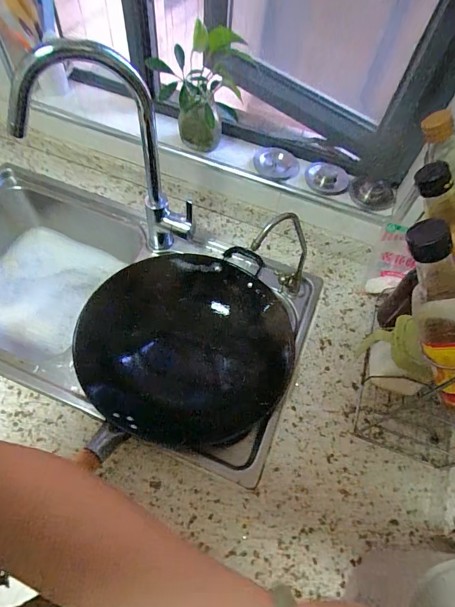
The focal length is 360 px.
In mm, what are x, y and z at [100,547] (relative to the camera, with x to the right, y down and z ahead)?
(-82, 157, 230)

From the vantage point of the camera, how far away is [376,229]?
2.170 ft

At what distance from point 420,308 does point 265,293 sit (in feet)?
1.044

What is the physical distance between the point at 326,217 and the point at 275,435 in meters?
0.414

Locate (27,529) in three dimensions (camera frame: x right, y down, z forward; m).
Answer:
(-0.129, 0.146, 0.230)

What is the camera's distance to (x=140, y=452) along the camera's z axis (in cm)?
51.1

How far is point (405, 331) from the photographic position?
0.476m

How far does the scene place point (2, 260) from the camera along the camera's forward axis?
2.667ft

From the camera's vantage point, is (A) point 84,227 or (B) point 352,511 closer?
(B) point 352,511

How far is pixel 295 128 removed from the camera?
80.5cm

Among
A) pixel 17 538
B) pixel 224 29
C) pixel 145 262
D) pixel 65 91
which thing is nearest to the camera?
pixel 17 538

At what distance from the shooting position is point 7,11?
604 millimetres

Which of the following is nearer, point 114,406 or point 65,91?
point 114,406

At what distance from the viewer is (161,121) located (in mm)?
789

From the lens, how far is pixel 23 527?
0.230 m

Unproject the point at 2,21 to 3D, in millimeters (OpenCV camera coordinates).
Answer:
(-392, -490, 620)

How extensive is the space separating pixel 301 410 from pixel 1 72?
0.848m

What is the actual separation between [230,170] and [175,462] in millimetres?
523

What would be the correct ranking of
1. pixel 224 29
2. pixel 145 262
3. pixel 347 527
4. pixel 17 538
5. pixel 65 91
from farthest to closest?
pixel 65 91 → pixel 145 262 → pixel 224 29 → pixel 347 527 → pixel 17 538

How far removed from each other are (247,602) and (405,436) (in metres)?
0.407

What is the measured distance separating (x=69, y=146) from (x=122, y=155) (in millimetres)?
139

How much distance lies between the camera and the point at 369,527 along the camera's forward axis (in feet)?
1.580
